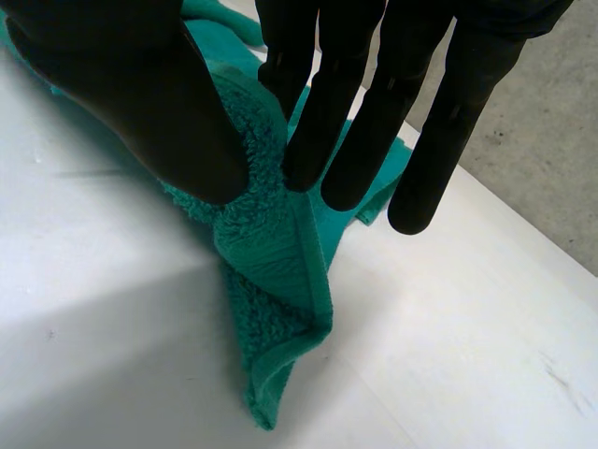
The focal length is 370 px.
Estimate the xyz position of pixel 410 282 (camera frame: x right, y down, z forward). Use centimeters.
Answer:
(7.9, 4.2, 25.4)

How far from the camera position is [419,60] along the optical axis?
12.0 centimetres

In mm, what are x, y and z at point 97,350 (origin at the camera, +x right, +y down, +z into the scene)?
(-67, 43, 123)

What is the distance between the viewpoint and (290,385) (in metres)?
0.149

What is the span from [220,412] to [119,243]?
82 millimetres

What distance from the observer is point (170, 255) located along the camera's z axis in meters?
0.166

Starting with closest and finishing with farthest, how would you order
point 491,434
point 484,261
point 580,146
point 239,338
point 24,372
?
point 24,372
point 239,338
point 491,434
point 484,261
point 580,146

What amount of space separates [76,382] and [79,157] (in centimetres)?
11.6

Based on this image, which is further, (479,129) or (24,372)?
(479,129)

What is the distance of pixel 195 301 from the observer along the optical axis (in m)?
0.155

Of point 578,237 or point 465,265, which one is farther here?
point 578,237

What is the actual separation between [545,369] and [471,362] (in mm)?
81

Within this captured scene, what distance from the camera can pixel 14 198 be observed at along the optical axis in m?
0.150

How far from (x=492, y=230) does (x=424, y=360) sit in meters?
0.301

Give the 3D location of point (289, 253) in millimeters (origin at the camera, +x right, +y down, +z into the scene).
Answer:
(-2, 12, 138)

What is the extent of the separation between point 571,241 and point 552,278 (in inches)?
7.52

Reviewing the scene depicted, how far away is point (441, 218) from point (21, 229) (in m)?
0.351

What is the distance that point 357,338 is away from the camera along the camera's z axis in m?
0.189

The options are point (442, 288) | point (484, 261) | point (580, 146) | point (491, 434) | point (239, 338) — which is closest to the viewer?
point (239, 338)

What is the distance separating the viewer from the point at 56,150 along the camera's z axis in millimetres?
181

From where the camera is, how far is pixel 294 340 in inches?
5.75

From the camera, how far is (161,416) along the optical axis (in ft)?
0.386

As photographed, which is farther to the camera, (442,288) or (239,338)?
(442,288)
